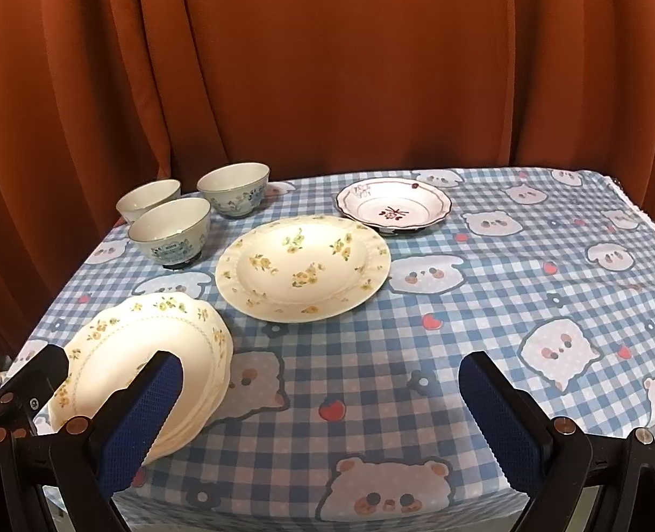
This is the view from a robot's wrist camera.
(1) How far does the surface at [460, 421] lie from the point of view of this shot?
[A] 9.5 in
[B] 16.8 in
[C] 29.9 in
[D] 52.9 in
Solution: A
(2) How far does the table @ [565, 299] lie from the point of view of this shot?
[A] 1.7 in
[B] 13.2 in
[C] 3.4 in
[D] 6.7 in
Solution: B
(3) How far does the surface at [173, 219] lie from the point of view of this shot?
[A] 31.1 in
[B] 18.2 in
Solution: B
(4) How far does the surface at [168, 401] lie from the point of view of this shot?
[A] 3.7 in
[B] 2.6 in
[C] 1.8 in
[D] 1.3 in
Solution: A
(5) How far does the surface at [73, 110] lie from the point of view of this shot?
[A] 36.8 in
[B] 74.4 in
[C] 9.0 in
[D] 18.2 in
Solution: D
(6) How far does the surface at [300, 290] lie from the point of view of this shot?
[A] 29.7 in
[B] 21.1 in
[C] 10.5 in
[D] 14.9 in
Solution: D
